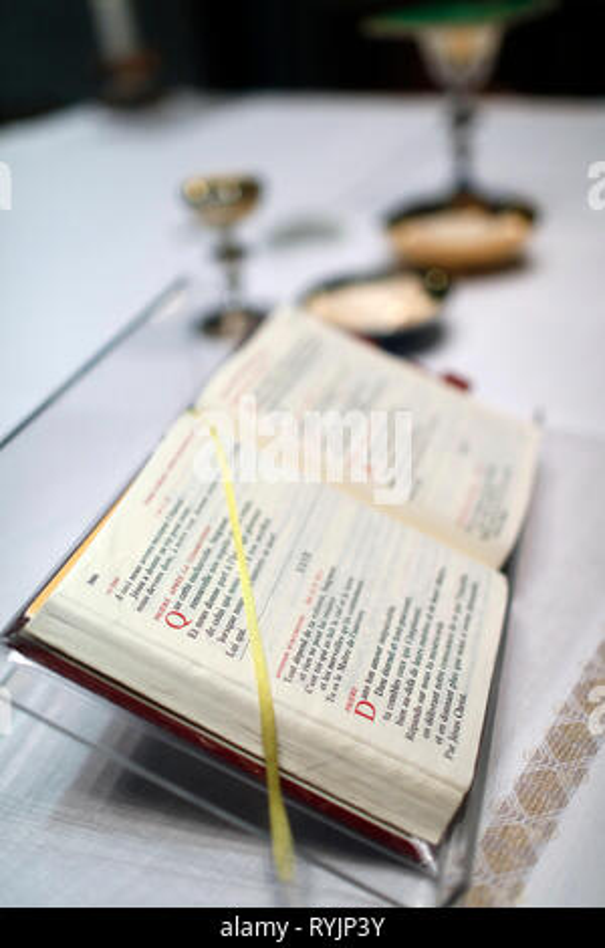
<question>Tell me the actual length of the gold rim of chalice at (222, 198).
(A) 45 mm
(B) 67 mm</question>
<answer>B</answer>
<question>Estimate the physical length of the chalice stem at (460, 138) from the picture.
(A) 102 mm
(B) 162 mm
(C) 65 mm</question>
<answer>A</answer>
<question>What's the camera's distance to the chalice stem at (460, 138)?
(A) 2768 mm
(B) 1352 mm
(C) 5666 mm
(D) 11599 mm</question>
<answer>B</answer>
